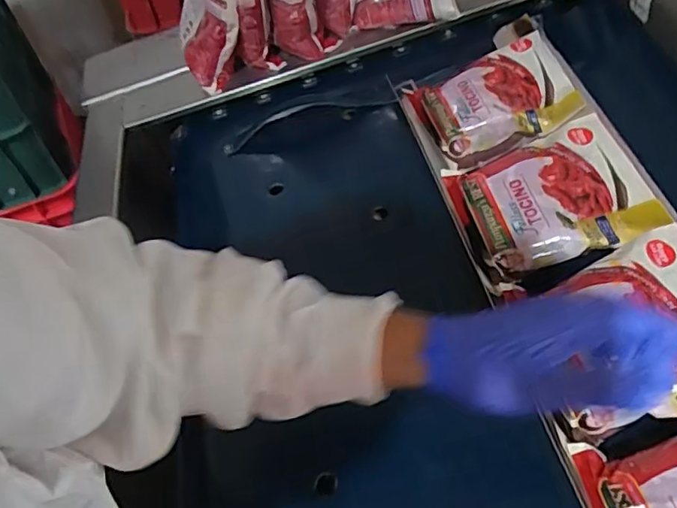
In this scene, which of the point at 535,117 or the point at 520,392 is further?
the point at 535,117

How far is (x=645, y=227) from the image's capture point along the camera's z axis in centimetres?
46.4

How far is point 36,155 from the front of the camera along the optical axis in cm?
84.1

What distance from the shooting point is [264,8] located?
2.258 feet

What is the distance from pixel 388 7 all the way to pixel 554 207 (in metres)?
0.353

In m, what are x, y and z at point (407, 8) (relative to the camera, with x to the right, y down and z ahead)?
(0.084, -0.299, 0.696)

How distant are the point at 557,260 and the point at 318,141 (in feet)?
1.216

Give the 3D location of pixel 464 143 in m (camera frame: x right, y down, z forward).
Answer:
(0.128, -0.113, 0.580)

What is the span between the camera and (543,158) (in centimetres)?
52.2

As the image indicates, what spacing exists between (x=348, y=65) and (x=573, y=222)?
382 millimetres

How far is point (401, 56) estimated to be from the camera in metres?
0.738

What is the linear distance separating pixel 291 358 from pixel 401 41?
524mm

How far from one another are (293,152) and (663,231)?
46.2cm

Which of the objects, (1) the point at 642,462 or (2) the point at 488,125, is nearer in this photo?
(1) the point at 642,462

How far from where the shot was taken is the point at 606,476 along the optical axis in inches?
14.56

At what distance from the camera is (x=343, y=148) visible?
747 millimetres

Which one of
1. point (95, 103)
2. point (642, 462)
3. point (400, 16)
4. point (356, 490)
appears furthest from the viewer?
point (95, 103)

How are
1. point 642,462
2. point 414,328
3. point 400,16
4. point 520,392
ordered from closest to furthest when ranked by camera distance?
point 520,392 < point 414,328 < point 642,462 < point 400,16

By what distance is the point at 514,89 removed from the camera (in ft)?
1.933

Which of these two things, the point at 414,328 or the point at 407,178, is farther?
the point at 407,178

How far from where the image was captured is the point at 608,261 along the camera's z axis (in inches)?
18.04

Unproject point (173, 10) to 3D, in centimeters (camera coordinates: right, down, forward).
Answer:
(-34.9, -51.5, 122.5)

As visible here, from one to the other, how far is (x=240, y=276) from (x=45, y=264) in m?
0.104
